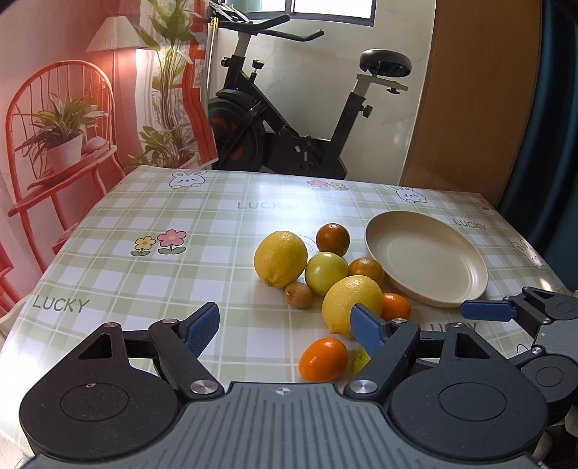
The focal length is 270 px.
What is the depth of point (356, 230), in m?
0.402
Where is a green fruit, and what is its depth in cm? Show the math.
Position in the image: (326, 269)
Opposite edges: (307, 285), (340, 257)
Size in pixels = sqrt((340 - 307)^2 + (285 - 257)^2) = 43 px
Physical size: about 4.5 cm
Depth = focal length * physical size / size in pixels = 270 * 4.5 / 43 = 28.3 cm
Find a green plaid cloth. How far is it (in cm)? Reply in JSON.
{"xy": [103, 279], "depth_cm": 27.7}
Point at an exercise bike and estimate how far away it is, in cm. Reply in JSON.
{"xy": [239, 111], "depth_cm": 112.9}
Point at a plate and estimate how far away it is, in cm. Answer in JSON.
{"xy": [428, 261], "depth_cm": 34.9}
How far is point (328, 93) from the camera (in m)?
1.216
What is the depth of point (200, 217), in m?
0.394
